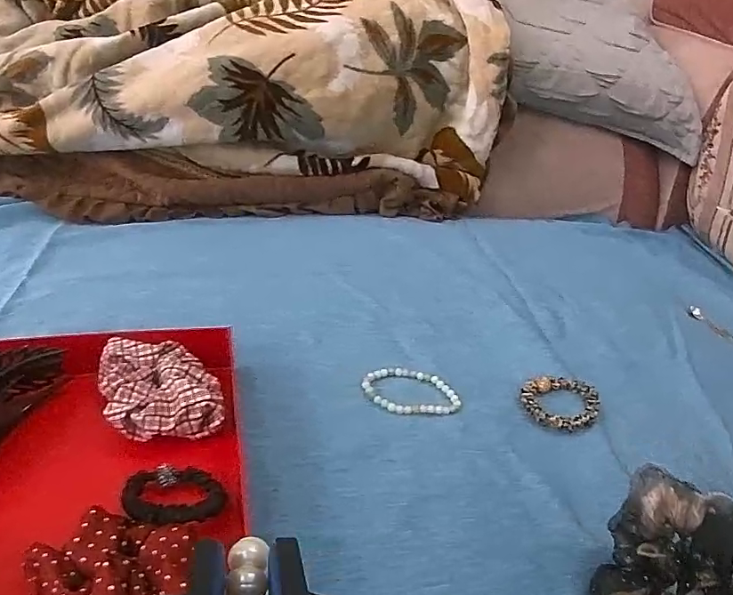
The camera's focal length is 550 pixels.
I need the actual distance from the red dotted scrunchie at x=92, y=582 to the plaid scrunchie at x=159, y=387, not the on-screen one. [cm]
14.5
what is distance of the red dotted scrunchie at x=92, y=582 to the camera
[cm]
18.3
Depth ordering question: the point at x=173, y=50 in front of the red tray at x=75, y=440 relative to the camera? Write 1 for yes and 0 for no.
0
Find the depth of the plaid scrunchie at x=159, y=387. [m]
0.312
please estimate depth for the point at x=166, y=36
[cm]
59.8
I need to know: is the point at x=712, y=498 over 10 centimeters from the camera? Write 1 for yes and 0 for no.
1
